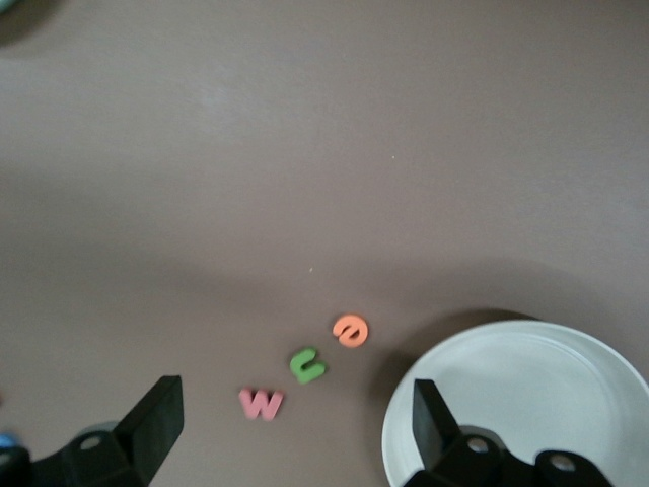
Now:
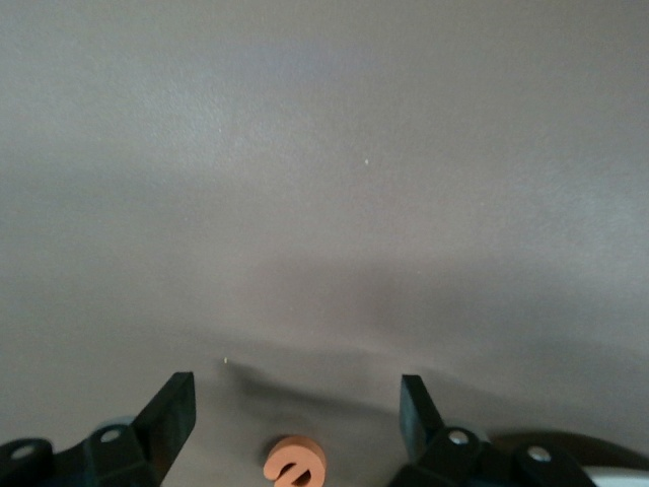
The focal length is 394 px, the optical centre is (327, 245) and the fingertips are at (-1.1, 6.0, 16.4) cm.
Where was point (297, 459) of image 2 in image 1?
[352, 323]
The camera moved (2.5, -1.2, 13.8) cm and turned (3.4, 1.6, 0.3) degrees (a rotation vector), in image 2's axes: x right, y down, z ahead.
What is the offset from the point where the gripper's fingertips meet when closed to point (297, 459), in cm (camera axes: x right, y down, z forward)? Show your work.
Same point in image 1: (352, 323)
Lens distortion: small
Corrected for the turn = (352, 323) rotated by (-3.4, -1.6, -0.3) degrees = (342, 347)
Shift in y = 347 - 459 = -112 px
Pixels from centre = 347 - 245 = 102 px
Depth = (focal length × move down - pixels from centre × move ahead) / shift = (394 × (-1.2) - 102 × 13.8) / (-112) = (-472.8 - 1407.6) / (-112) = -1880.4 / (-112) = 16.8 cm
Right of the camera = (x - centre x) × depth / focal length = (297 - 327) × 16.8 / 394 = -1.3 cm
Down from the camera = (y - centre y) × depth / focal length = (459 - 245) × 16.8 / 394 = 9.1 cm
From the fingertips = (right, down, depth) - fingertips = (-1.3, 9.1, 16.8) - (-1.1, 6.0, 16.4) = (-0.2, 3.1, 0.4) cm
If I closed now, would that point be between the fingertips? no
